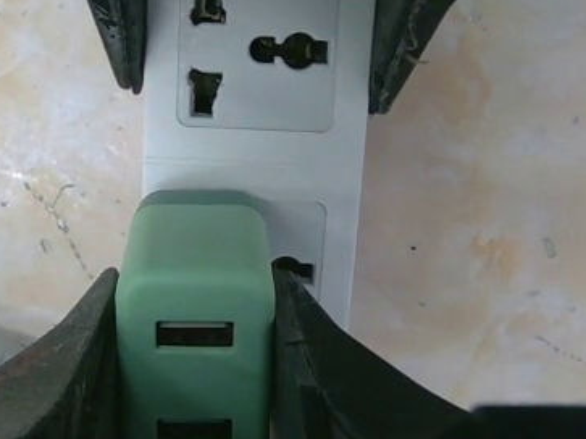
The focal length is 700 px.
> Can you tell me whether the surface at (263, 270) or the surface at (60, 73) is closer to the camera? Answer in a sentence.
The surface at (263, 270) is in front.
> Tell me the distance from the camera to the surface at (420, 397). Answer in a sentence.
It's roughly 8.2 centimetres from the lens.
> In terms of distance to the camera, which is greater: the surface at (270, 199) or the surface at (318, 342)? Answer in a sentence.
The surface at (270, 199), it's more distant.
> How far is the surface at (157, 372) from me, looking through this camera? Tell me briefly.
Looks like 11.2 centimetres.
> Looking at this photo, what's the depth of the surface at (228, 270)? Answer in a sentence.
The depth is 11.2 centimetres.
